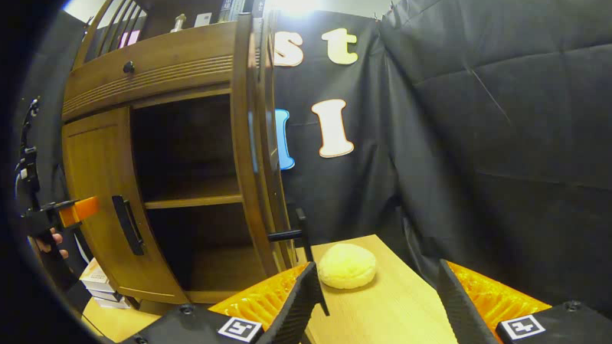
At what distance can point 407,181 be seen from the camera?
3.306ft

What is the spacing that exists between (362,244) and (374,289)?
1.031ft

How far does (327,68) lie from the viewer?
1185mm

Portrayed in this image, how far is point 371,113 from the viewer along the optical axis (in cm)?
121.6

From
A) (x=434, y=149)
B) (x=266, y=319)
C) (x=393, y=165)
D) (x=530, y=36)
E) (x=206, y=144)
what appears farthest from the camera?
(x=393, y=165)

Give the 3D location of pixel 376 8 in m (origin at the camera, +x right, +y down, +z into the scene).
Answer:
(0.369, -1.216, 1.235)

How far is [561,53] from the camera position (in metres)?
0.267

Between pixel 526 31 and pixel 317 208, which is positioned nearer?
pixel 526 31

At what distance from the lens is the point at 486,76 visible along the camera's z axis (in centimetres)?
54.0

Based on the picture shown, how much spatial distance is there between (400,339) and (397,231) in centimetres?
79.3

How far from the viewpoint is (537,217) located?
43.3 cm

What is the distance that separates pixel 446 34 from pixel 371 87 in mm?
571

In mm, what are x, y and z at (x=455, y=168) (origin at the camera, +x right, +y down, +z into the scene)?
(543, -10, 781)

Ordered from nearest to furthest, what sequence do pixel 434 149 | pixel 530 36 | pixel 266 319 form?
pixel 266 319 < pixel 530 36 < pixel 434 149

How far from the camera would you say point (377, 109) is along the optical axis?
47.71 inches

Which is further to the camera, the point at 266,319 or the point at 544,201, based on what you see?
the point at 544,201

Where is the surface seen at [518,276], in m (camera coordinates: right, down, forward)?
(0.630, 0.400, 0.493)

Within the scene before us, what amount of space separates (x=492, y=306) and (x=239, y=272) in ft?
2.168

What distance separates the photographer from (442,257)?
87.2cm

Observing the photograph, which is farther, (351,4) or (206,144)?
(351,4)

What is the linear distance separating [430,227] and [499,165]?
18.45 inches

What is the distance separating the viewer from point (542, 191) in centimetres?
41.2

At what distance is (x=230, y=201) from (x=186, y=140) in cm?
39.2
